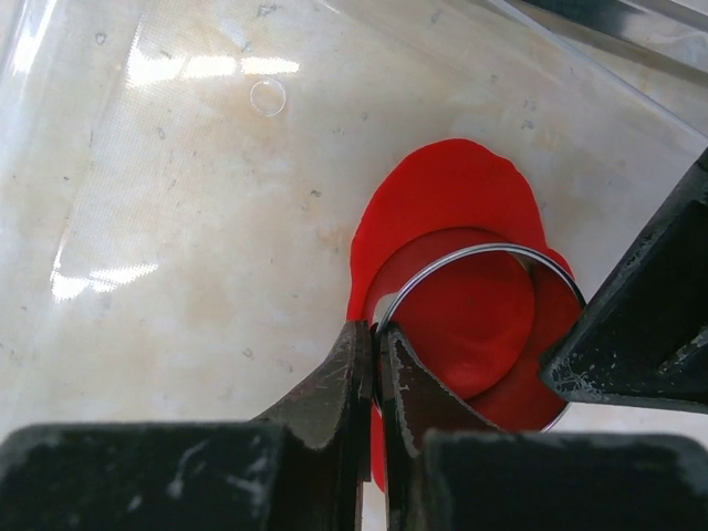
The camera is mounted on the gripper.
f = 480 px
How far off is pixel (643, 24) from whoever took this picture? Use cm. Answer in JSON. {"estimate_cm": 14.6}
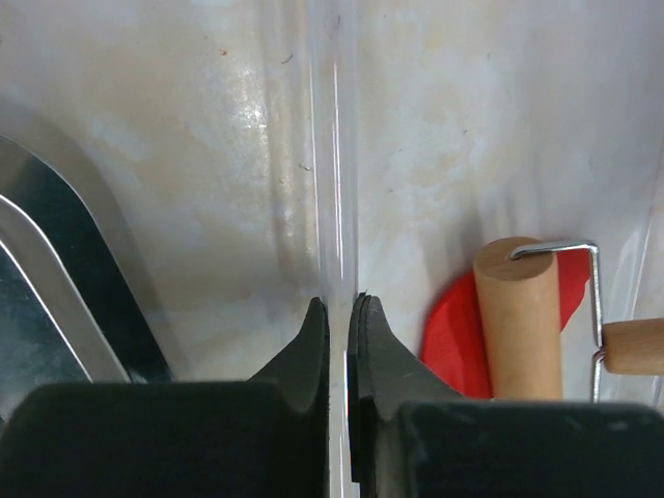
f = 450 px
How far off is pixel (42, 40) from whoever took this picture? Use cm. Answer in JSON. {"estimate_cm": 10.0}
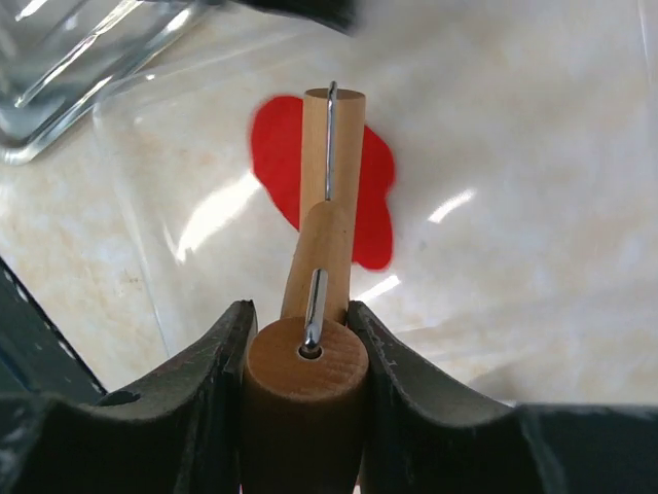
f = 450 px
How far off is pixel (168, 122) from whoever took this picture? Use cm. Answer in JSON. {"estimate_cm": 32.7}
